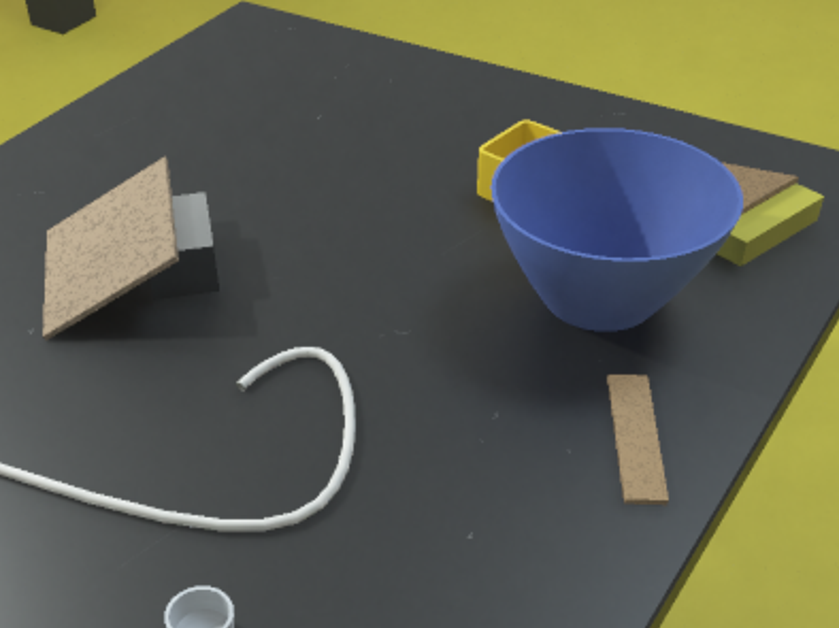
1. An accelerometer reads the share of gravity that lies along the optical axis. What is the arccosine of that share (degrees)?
52
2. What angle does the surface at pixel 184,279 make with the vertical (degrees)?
0
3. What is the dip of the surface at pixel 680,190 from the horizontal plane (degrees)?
67
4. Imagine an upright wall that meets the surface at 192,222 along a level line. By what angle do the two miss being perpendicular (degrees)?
0
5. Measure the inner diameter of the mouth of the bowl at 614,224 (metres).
0.16
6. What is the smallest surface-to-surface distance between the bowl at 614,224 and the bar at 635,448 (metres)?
0.04
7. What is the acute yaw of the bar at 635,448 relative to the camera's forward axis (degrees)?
2
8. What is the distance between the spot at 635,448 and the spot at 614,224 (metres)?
0.21
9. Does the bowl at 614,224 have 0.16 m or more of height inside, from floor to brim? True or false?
false
